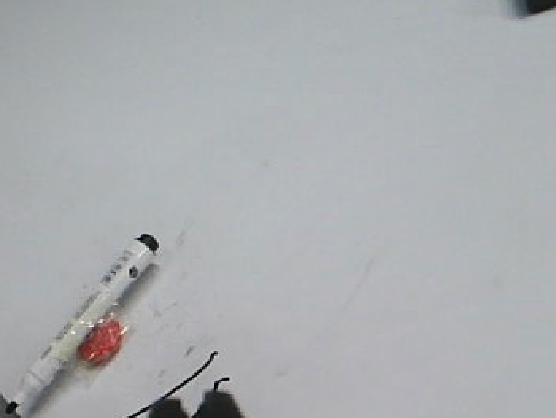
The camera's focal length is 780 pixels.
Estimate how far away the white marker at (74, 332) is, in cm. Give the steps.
Physical size ≈ 12.8 cm
Edges: (10, 412), (153, 236)
Apparent size = √((153 - 10)² + (412 - 236)²) = 227 px
Depth = focal length × physical size / apparent size = 780 × 12.8 / 227 = 44.0 cm
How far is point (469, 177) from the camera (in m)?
0.407
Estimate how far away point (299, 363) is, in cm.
38.6
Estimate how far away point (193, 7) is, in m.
0.645
